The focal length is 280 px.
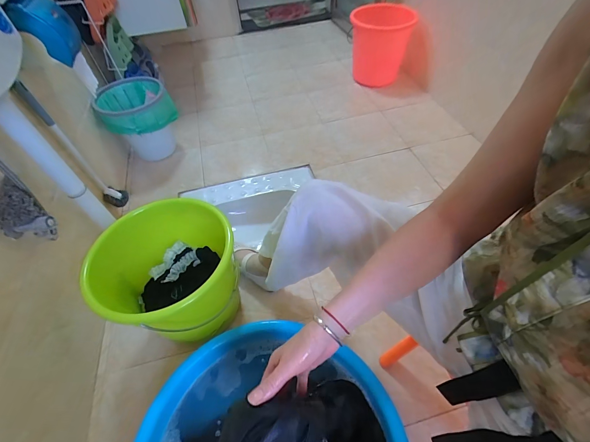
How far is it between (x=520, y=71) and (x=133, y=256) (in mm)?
1788

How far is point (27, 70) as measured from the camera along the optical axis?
0.778 m

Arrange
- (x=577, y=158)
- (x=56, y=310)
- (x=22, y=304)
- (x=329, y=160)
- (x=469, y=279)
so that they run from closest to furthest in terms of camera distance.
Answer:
(x=577, y=158)
(x=469, y=279)
(x=22, y=304)
(x=56, y=310)
(x=329, y=160)

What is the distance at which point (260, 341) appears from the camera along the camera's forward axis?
0.655m

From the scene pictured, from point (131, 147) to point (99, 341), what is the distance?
0.776 m

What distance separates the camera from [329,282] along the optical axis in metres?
0.875

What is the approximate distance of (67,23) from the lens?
0.721 m

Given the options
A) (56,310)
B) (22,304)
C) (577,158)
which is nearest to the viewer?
(577,158)

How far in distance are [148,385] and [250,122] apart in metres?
1.138

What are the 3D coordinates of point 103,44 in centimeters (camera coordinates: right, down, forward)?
(-72.6, -67.0, 107.3)

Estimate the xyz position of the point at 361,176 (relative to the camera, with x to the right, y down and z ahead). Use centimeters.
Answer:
(27.8, -18.6, 118.4)

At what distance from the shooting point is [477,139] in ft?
4.174

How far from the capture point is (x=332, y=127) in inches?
55.69

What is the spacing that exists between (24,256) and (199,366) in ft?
1.474

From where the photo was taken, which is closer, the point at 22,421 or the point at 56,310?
the point at 22,421

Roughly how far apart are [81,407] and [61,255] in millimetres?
364

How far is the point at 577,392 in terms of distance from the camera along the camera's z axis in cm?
22.5

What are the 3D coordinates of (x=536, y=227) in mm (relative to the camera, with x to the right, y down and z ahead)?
(202, 5, 237)

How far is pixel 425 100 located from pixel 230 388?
152.0cm

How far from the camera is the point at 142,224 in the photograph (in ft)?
2.266

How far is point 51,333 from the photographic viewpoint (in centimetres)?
64.2

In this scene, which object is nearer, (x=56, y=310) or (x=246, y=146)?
(x=56, y=310)

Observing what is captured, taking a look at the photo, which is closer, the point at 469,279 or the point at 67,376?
the point at 469,279
